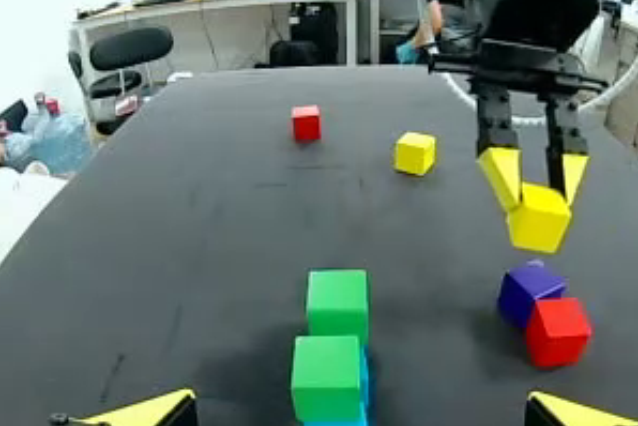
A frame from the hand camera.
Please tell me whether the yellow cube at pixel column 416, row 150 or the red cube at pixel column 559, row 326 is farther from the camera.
The yellow cube.
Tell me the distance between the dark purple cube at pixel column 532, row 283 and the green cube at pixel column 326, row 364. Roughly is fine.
Around 150 millimeters.
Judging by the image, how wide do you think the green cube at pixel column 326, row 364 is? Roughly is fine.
Around 29 millimeters.
